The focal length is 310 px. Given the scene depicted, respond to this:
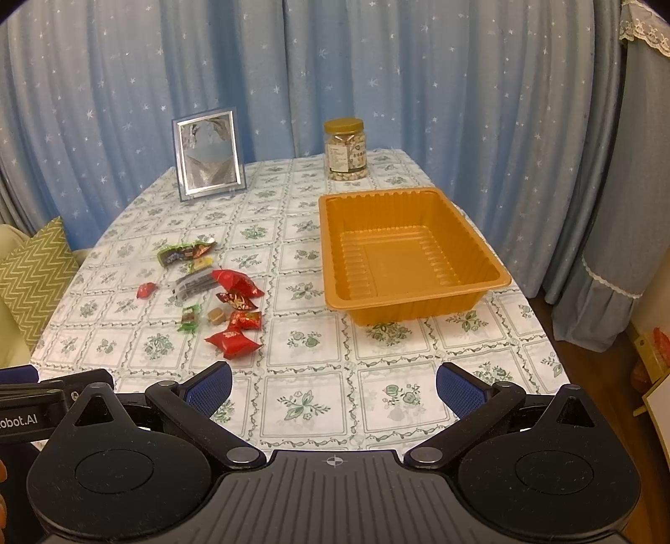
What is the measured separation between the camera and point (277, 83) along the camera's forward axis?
0.751m

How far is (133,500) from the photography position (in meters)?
0.037

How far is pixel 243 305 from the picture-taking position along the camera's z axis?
0.407 metres

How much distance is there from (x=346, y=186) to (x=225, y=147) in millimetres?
309

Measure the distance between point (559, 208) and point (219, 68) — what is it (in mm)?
1391

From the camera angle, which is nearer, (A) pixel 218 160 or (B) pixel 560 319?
(A) pixel 218 160

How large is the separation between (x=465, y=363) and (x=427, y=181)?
1.656 feet

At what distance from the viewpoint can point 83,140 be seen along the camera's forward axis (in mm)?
757

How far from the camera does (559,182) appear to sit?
991 millimetres

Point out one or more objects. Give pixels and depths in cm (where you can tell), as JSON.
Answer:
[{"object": "green packet", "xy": [184, 252], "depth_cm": 50.6}, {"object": "small green candy", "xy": [189, 318], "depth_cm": 39.3}, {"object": "dark clear-wrapped pack", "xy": [195, 285]}, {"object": "empty orange plastic tray", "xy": [406, 251], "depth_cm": 49.2}]

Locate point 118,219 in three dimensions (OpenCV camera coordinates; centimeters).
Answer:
(-58.3, -19.0, 69.1)

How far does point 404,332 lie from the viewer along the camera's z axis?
0.368 meters

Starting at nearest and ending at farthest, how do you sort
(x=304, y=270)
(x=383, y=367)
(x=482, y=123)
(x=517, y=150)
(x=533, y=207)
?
(x=383, y=367) < (x=304, y=270) < (x=482, y=123) < (x=517, y=150) < (x=533, y=207)

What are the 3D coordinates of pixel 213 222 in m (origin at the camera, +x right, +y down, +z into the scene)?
(-0.251, -0.139, 0.610)

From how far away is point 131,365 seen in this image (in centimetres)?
34.9

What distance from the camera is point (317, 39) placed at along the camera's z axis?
0.714 meters

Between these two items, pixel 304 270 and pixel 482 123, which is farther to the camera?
pixel 482 123

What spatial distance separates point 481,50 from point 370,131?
0.475m
